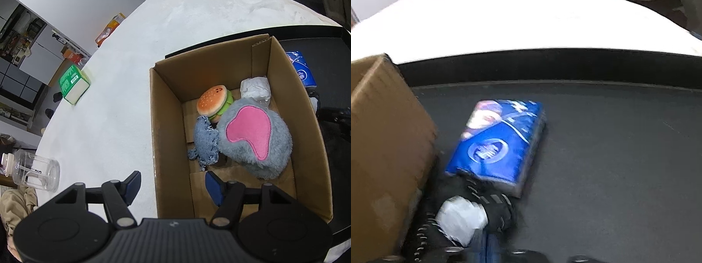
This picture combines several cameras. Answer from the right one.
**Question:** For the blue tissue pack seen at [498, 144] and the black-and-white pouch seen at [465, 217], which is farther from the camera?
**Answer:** the blue tissue pack

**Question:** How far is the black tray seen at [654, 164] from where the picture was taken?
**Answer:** around 15.7 cm

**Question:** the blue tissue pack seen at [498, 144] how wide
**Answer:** around 4.9 cm

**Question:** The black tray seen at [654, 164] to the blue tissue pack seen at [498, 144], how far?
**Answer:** around 9.9 cm

